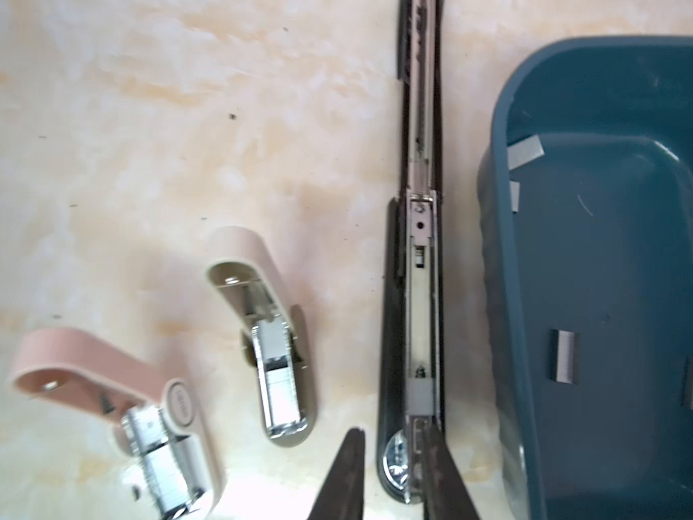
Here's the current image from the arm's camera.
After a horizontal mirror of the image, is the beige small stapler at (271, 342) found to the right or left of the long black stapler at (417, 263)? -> Right.
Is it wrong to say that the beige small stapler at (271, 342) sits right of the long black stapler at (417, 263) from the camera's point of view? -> Yes.
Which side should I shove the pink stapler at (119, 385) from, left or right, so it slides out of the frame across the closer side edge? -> Right.
